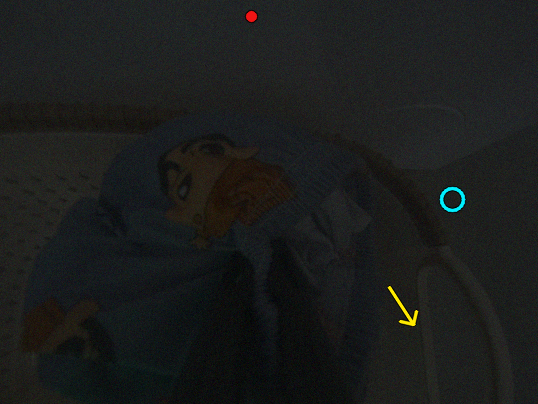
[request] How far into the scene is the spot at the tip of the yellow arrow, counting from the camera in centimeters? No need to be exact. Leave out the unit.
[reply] 16
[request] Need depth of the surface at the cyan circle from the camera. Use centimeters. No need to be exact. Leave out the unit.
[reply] 30
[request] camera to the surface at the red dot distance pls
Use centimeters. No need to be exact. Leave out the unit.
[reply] 9
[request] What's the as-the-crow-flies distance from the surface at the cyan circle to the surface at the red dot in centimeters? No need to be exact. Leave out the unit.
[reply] 30
